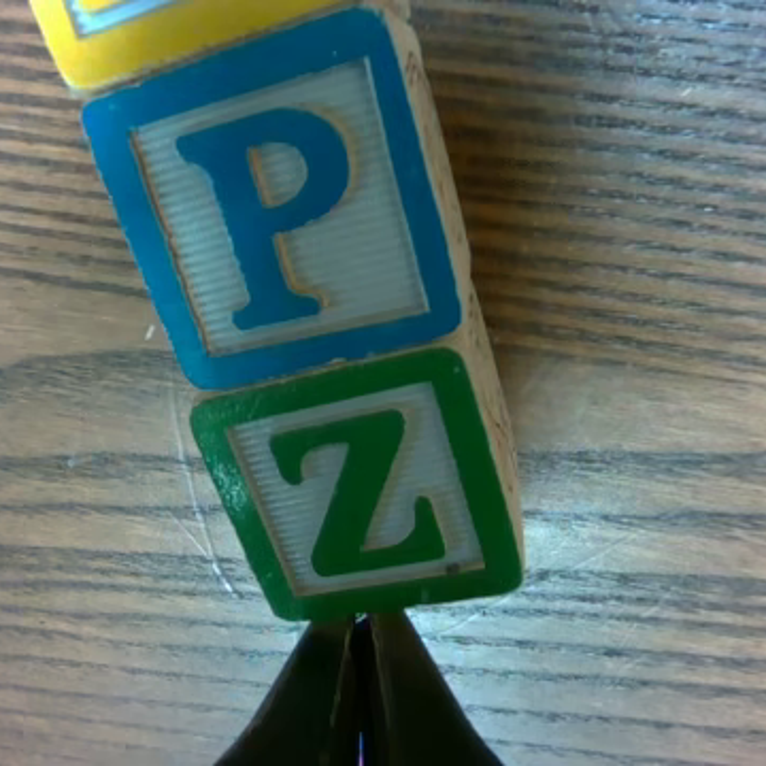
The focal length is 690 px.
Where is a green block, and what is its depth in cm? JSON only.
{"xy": [352, 456], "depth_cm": 7.2}
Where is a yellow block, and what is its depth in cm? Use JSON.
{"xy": [115, 39], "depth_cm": 5.9}
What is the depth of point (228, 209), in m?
0.06
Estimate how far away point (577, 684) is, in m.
0.12
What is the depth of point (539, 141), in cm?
8.5
